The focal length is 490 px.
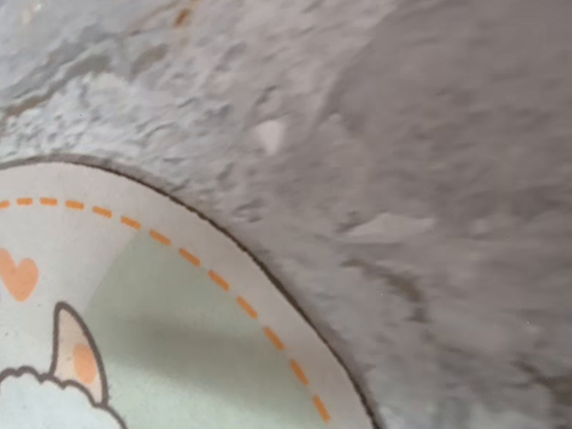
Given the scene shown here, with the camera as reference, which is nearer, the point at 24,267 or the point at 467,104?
the point at 467,104

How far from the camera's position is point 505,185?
0.091 meters

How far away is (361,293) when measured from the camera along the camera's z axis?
9.9 centimetres

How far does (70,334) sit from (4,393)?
0.036 m

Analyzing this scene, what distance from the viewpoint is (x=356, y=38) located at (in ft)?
0.307

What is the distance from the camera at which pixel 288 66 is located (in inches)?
3.83

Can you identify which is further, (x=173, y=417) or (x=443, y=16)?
(x=173, y=417)

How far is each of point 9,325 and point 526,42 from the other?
0.135m

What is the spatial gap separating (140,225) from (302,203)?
3.9cm

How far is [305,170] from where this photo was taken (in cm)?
9.9

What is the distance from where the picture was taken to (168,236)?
0.359ft

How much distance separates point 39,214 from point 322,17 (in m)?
0.081

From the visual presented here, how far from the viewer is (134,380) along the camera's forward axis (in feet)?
0.387

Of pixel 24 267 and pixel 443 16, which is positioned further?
pixel 24 267

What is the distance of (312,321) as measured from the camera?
0.338ft

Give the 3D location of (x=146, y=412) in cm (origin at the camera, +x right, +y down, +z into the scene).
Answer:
(-3.6, 4.7, 11.8)

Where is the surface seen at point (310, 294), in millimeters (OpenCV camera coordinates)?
(4, 16, 102)

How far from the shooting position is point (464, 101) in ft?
0.297

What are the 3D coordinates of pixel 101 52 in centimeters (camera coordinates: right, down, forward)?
(-4.2, -3.4, 10.8)

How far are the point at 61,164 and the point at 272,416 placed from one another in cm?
7.6
